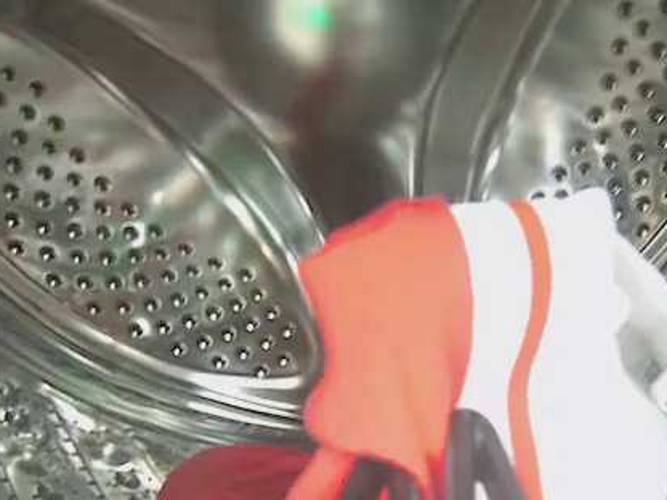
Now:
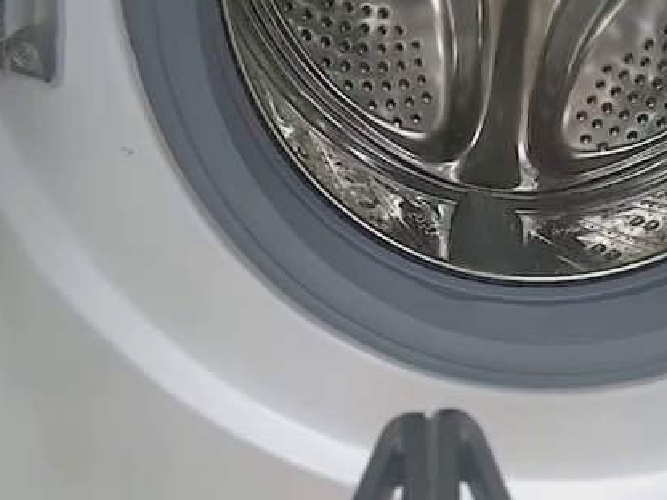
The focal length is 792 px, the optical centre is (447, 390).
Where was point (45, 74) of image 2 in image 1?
out of view
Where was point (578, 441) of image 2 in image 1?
out of view
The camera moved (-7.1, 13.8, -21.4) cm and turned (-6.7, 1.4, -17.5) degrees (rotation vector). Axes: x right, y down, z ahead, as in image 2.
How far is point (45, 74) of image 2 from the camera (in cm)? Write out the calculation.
In image 1: out of view, so can't triangulate
Estimated depth ≈ 32.3 cm
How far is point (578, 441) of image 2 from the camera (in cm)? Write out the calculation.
In image 1: out of view, so can't triangulate
Estimated depth ≈ 43.7 cm
